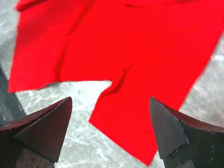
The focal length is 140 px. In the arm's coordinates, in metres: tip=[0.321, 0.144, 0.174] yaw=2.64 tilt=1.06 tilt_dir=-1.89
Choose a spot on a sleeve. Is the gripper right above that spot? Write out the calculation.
Sleeve: at (140, 115)
Where the gripper would land: (136, 102)
Gap right in the image ≈ 0.008 m
Gap up in the image ≈ -0.029 m
Image right, in the arm's axes = (cos(yaw), sin(yaw)) = (cos(2.64), sin(2.64)) = (-0.877, 0.481)
Image up, in the arm's axes = (-sin(yaw), cos(yaw)) = (-0.481, -0.877)
Move = gap right × image right + gap up × image up = 0.008 × (-0.877, 0.481) + (-0.029) × (-0.481, -0.877) = (0.007, 0.029) m
New position = tip + move = (0.321, 0.144) + (0.007, 0.029) = (0.328, 0.173) m
Length of the move = √(0.007² + 0.029²) = 0.030 m
Lined up (within 0.02 m)? 0.030 ≥ 0.02, so no
